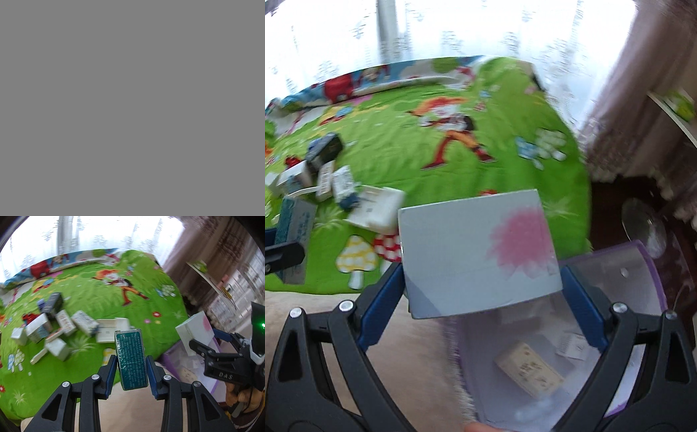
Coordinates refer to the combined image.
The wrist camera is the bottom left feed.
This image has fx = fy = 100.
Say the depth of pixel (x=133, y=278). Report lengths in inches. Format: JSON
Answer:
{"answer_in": 16.3}
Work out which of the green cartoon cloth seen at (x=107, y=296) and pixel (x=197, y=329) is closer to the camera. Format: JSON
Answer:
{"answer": "pixel (x=197, y=329)"}
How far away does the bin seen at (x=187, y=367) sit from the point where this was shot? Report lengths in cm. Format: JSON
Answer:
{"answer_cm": 33.9}
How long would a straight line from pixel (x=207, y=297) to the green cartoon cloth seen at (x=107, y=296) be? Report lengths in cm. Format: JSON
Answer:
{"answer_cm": 119.2}
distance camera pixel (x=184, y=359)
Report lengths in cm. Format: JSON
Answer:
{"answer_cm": 35.5}
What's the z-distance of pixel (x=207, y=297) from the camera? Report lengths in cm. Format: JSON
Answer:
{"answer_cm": 91.9}
